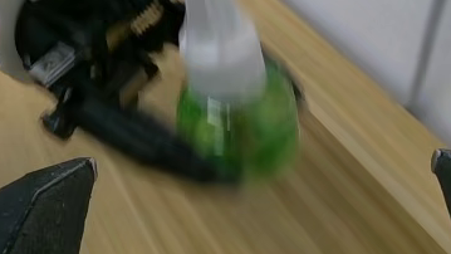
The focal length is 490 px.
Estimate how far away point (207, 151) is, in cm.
18.5
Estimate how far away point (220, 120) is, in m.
0.181
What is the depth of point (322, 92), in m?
0.351
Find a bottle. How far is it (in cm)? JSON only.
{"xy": [238, 107], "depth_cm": 18.0}
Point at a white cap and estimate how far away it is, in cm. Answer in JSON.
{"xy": [220, 45], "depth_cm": 16.7}
